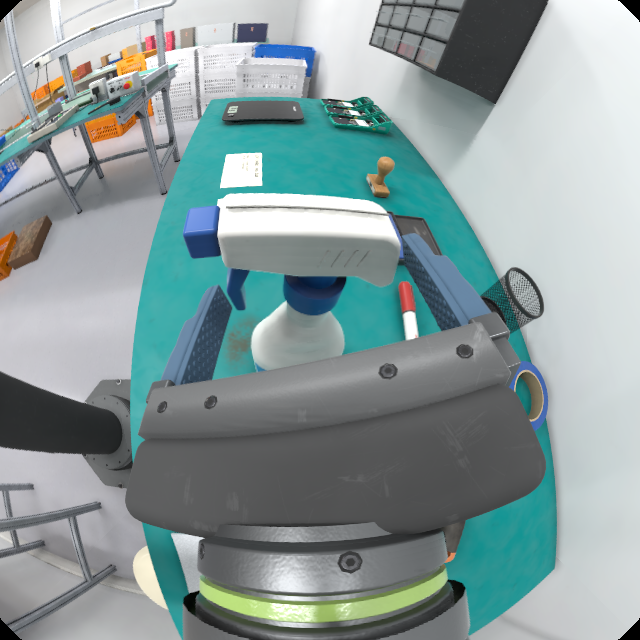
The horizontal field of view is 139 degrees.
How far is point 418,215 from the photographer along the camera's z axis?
45.8 centimetres

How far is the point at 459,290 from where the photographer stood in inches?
3.66

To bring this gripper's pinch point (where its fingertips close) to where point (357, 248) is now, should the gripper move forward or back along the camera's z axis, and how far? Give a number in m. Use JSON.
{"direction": "back", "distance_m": 0.049}

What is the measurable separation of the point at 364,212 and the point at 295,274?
4.0cm

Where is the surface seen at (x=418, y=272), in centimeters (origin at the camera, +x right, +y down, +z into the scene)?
(4.9, -2.3, 12.3)

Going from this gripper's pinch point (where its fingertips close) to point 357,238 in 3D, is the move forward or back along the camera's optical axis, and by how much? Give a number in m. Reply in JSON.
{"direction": "back", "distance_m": 0.054}

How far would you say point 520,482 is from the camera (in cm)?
3.4

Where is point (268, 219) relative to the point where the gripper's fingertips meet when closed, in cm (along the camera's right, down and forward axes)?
(-1.3, -0.9, -6.3)

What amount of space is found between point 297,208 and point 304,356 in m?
0.127

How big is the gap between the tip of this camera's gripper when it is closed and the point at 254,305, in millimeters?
185

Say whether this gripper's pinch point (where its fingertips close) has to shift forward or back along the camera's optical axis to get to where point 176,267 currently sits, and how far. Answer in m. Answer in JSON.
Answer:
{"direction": "forward", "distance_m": 0.174}

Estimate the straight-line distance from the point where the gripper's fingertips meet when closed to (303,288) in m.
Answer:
0.026

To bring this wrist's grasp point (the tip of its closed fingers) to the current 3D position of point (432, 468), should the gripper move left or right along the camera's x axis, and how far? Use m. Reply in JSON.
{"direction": "right", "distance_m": 0.027}

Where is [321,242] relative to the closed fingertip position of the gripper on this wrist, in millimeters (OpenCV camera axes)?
(6, -2, -55)

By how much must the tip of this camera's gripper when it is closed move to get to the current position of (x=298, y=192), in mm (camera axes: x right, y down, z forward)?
(-32, -197, 276)

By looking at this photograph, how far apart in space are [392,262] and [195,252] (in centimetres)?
8.5

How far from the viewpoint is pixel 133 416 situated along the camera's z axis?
0.235 metres

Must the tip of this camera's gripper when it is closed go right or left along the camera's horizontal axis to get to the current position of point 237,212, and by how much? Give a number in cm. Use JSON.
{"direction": "left", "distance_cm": 2.4}

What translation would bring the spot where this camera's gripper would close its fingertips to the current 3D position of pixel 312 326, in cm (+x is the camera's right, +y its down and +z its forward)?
(0.1, 3.2, 1.4)

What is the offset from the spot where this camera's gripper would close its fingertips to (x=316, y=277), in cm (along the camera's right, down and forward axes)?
(0.4, 0.8, -3.1)
